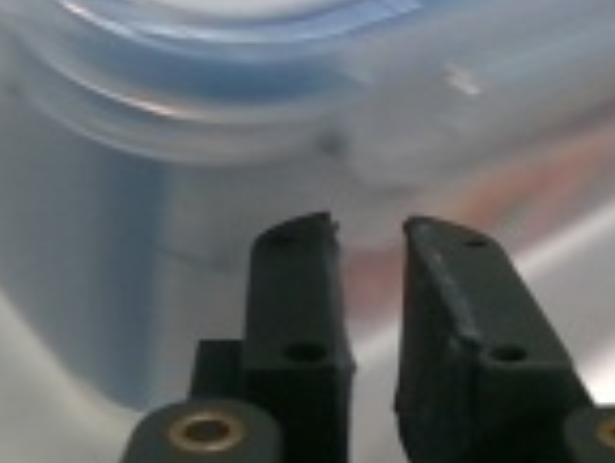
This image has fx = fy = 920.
[request] Does the surface at x=511, y=414 lie beyond 30 millimetres of the camera?
[reply] Yep.
[request] How far is the surface at x=583, y=256 from where the picture was taken, in mm?
[reply] ~173 millimetres.
[request] Please report the distance between the lens and the surface at x=485, y=439. I need it in mm.
[reply] ~72 millimetres.
[request] Based on this photo, what's the distance between the surface at x=485, y=439 and the surface at x=583, y=256, in mm?
[reply] ~109 millimetres.
[request] Camera distance of the surface at x=612, y=290, in mm?
[reply] ~166 millimetres.
